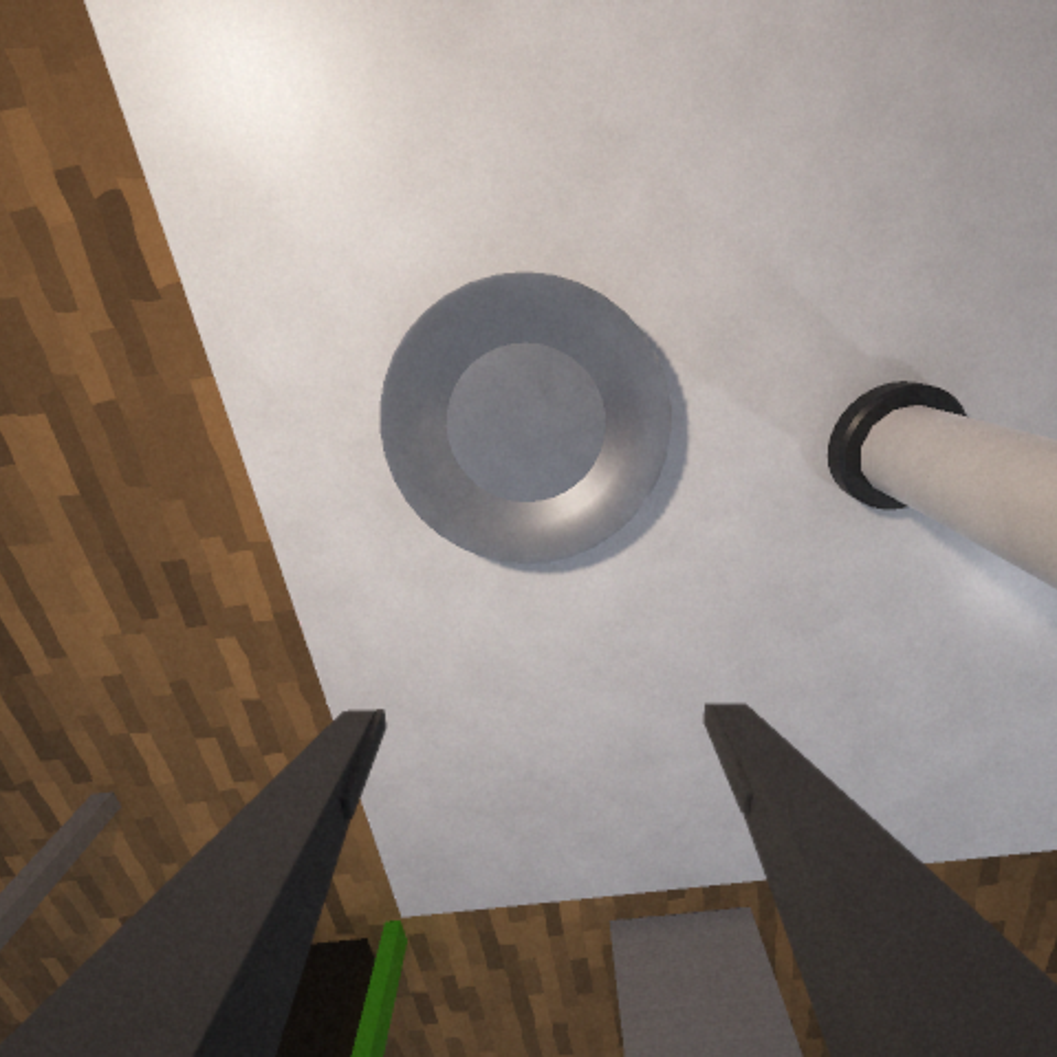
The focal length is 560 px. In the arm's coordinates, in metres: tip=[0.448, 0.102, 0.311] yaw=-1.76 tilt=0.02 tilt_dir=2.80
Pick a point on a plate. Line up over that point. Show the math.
Plate: pixel (525, 417)
Where the gripper would land: (540, 425)
Error right in the picture ≈ -0.010 m
Error up in the picture ≈ 0.005 m
Picture right, in the arm's axes = (cos(yaw), sin(yaw)) = (cos(-1.76), sin(-1.76)) = (-0.188, -0.982)
Picture up, in the arm's axes = (-sin(yaw), cos(yaw)) = (0.982, -0.188)
Move = error right · picture right + error up · picture up = -0.010 · (-0.188, -0.982) + 0.005 · (0.982, -0.188) = (0.007, 0.009) m
Target = tip + move = (0.448, 0.102) + (0.007, 0.009) = (0.455, 0.111) m
Distance to move = √(0.007² + 0.009²) = 0.011 m
Lined up before moving (within 0.02 m)? 0.011 < 0.02, so yes
